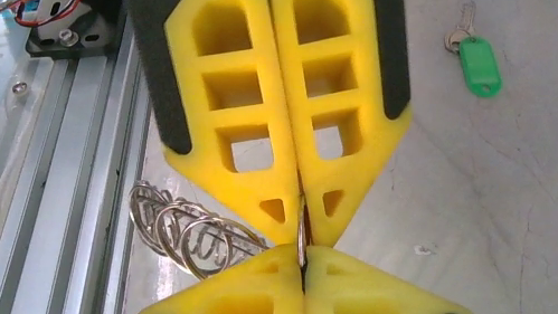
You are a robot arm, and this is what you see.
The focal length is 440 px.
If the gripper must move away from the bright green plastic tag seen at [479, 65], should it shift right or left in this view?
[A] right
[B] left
B
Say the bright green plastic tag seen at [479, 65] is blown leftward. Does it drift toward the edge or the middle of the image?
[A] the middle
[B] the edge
A
